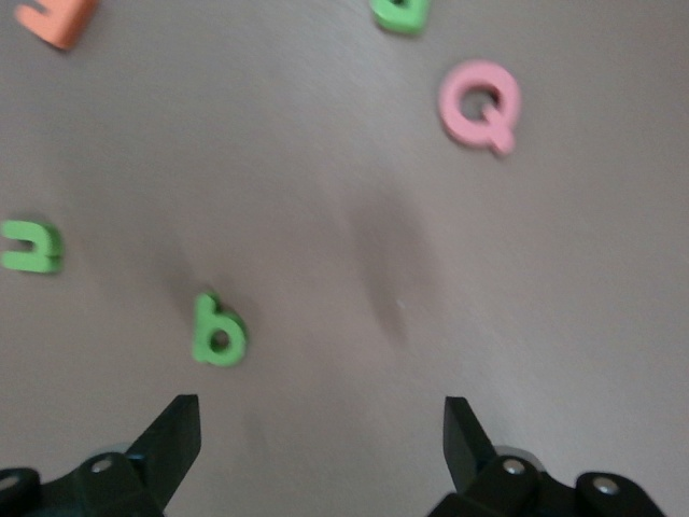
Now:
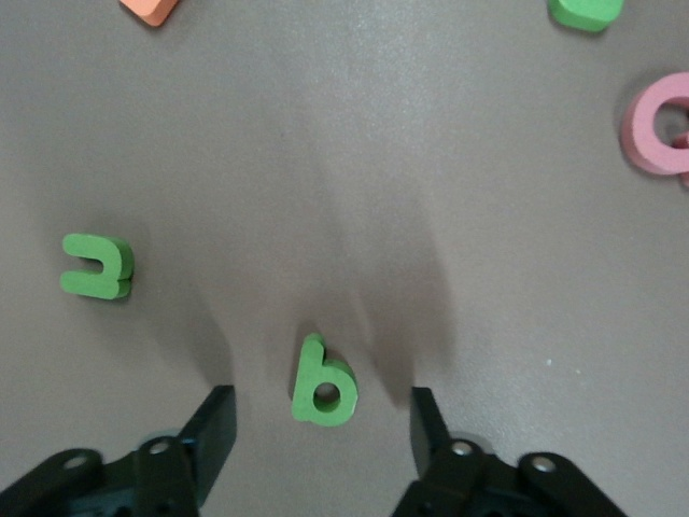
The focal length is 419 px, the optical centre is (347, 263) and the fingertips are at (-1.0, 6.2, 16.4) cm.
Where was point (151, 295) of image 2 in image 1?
[77, 268]
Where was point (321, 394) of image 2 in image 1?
[218, 340]
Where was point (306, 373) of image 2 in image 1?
[201, 321]
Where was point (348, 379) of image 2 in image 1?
[236, 326]
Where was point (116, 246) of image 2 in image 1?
[45, 229]
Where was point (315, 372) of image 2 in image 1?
[209, 320]
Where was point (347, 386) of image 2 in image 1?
[236, 332]
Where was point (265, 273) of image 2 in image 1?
[166, 244]
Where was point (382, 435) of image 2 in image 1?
[270, 373]
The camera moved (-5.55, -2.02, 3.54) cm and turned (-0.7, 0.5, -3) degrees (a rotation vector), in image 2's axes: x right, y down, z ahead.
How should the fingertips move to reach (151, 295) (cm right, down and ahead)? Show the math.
In image 1: (77, 268)
Lens distortion: small
Corrected for the turn = (77, 268) rotated by (0.7, -0.5, 3) degrees = (72, 249)
Parallax in x = 72 - 151 = -79 px
Pixels from centre = 72 - 347 = -275 px
Depth = (focal length * move right - pixels from centre * move ahead) / parallax = (419 * (-5.55) - (-275) * 3.54) / (-79) = (-2325.45 - (-973.5)) / (-79) = -1351.95 / (-79) = 17.1 cm
Right of the camera = (x - centre x) * depth / focal length = (151 - 347) * 17.1 / 419 = -8.0 cm
Down from the camera = (y - centre y) * depth / focal length = (295 - 263) * 17.1 / 419 = 1.3 cm
Offset = (right, down, depth) - fingertips = (-8.0, 1.3, 17.1) - (-1.0, 6.2, 16.4) = (-7.0, -4.9, 0.7) cm
Between the fingers? no
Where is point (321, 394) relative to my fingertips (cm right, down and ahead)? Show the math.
In image 1: (218, 340)
Lens distortion: small
Corrected for the turn = (218, 340) rotated by (0.7, -0.5, 3) degrees = (211, 328)
Parallax in x = 211 - 321 = -110 px
Pixels from centre = 211 - 347 = -136 px
Depth = (focal length * move right - pixels from centre * move ahead) / parallax = (419 * (-5.55) - (-136) * 3.54) / (-110) = (-2325.45 - (-481.44)) / (-110) = -1844.01 / (-110) = 16.8 cm
Right of the camera = (x - centre x) * depth / focal length = (321 - 347) * 16.8 / 419 = -1.0 cm
Down from the camera = (y - centre y) * depth / focal length = (394 - 263) * 16.8 / 419 = 5.3 cm
Offset = (right, down, depth) - fingertips = (-1.0, 5.3, 16.8) - (-1.0, 6.2, 16.4) = (0.0, -0.9, 0.4) cm
Between the fingers? yes
